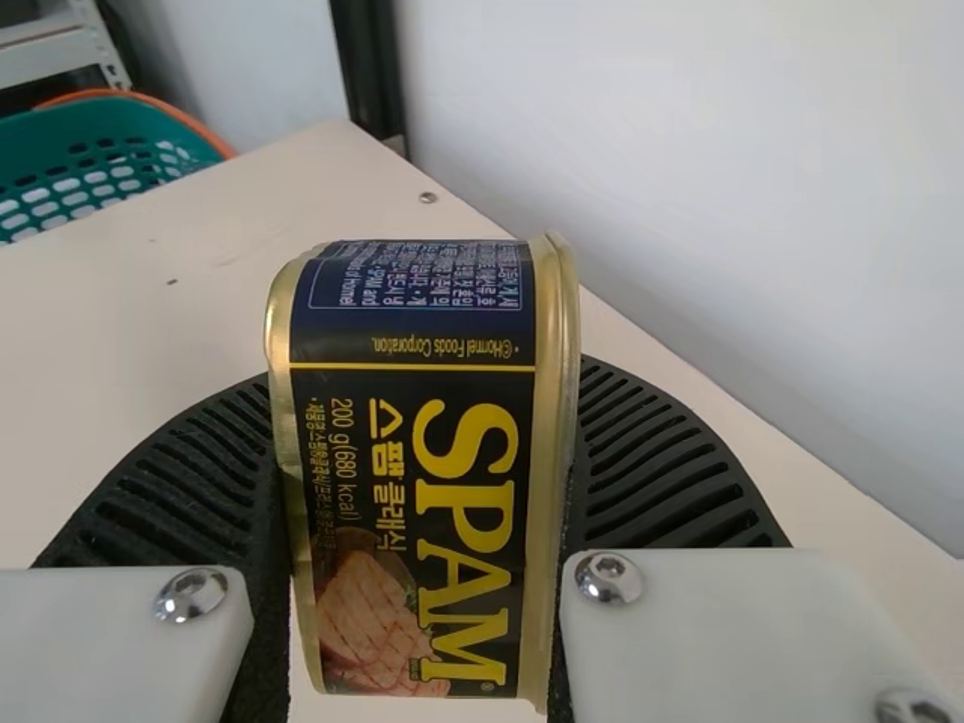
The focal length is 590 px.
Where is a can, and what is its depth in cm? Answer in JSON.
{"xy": [424, 357], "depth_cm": 8.5}
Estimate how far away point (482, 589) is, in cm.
9.6
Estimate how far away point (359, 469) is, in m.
0.090
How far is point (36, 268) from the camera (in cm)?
44.3
